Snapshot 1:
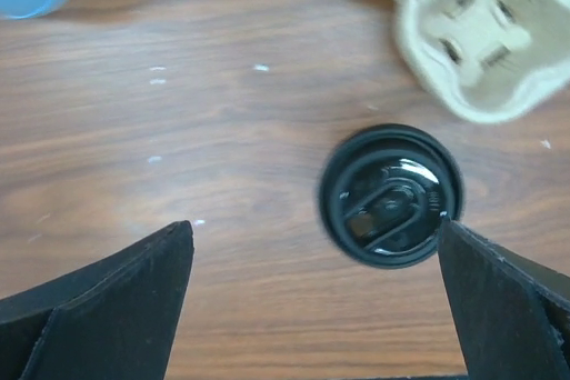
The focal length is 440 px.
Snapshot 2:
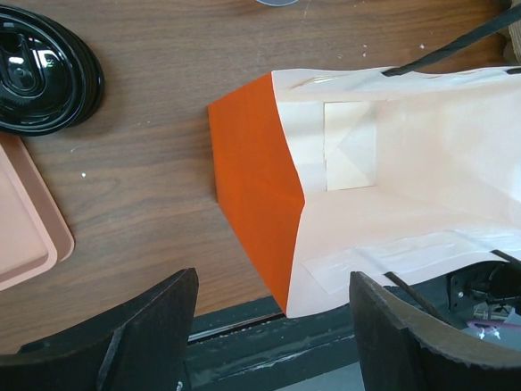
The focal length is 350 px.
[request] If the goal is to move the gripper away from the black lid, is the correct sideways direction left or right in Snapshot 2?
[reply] Right.
